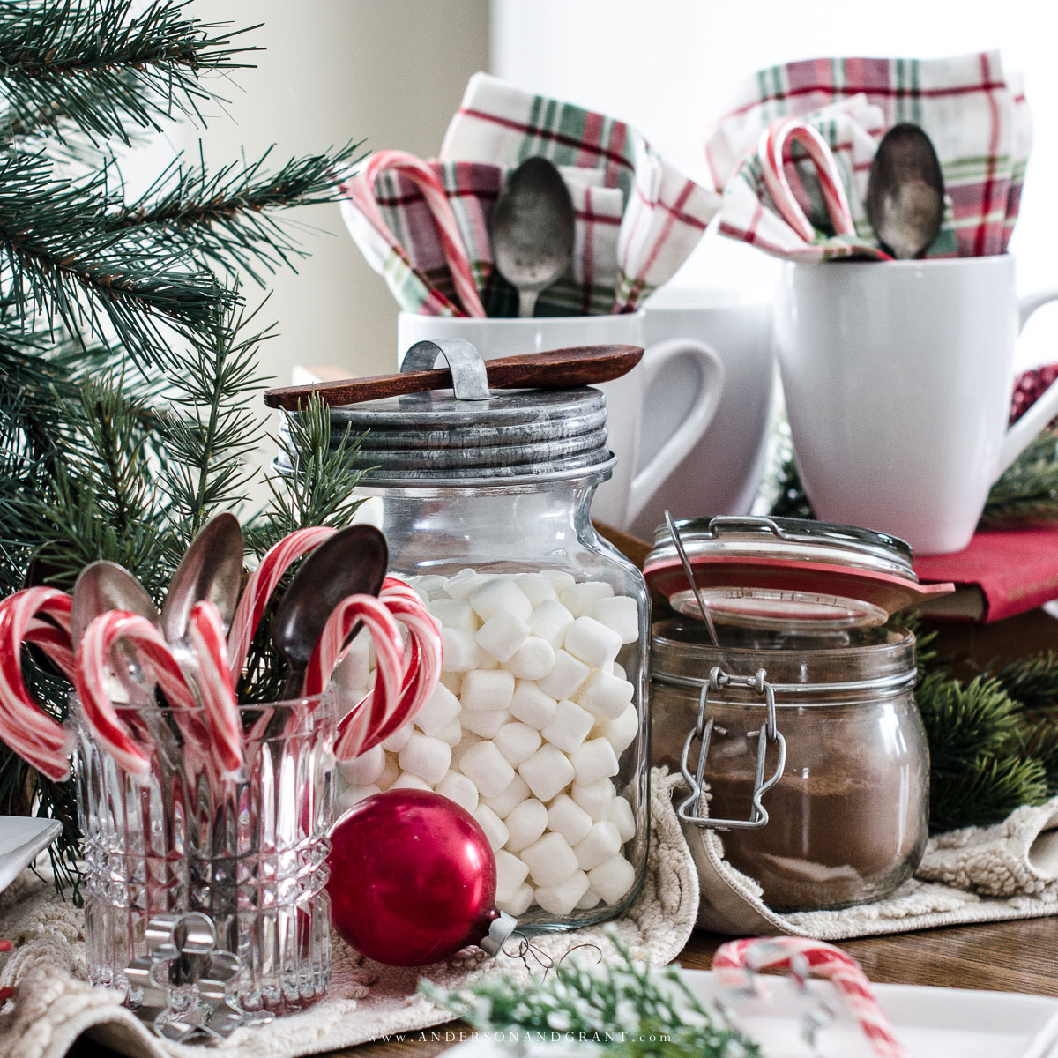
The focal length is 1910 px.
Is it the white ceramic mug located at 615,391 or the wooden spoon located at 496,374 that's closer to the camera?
The wooden spoon.
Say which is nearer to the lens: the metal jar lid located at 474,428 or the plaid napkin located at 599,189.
The metal jar lid.
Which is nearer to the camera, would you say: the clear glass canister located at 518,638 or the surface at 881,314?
The clear glass canister located at 518,638.
